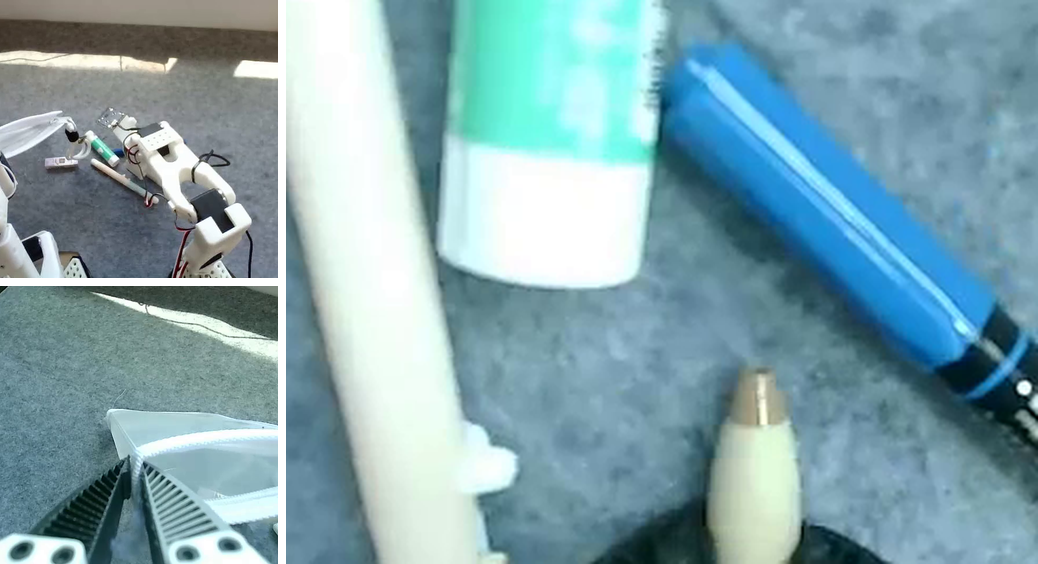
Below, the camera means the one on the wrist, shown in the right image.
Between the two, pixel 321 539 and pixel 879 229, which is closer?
pixel 879 229

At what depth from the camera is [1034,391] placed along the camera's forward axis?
0.097 metres

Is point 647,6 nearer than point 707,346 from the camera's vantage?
Yes

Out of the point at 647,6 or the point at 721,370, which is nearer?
the point at 647,6

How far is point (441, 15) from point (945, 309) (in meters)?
0.060

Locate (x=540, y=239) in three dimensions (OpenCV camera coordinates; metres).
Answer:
(-0.011, -0.004, 0.091)

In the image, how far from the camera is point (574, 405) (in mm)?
115

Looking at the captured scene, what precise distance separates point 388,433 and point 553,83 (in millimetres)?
46

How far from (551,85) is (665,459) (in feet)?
0.158

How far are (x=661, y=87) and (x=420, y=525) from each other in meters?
0.056

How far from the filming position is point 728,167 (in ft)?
0.317

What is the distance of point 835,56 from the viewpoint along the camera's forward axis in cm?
10.1

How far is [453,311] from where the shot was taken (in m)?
0.114

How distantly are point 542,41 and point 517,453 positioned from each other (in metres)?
0.052

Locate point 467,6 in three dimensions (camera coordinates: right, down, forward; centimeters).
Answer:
(-1.7, -2.4, 9.1)

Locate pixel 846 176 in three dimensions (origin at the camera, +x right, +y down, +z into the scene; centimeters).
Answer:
(1.8, -1.1, 9.5)

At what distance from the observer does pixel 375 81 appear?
0.103 metres

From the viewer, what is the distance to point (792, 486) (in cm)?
10.8

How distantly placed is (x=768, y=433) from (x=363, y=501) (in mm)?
51

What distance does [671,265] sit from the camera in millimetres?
109

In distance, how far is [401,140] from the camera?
10.6cm
